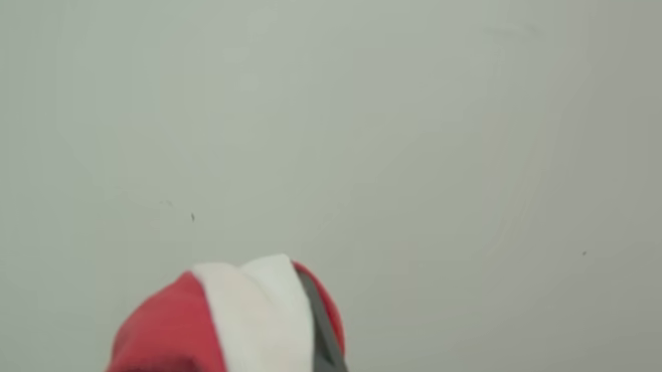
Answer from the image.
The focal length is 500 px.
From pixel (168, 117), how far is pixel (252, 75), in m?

0.109 m or so.

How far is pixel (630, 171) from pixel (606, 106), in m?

Close to 0.096 m.

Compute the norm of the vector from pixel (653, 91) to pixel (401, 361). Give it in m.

About 0.493 m apart.

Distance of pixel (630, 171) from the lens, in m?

It's about 0.702 m away.

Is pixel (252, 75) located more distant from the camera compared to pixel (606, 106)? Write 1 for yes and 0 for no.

0

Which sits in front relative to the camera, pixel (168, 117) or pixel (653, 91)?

It looks like pixel (168, 117) is nearer.

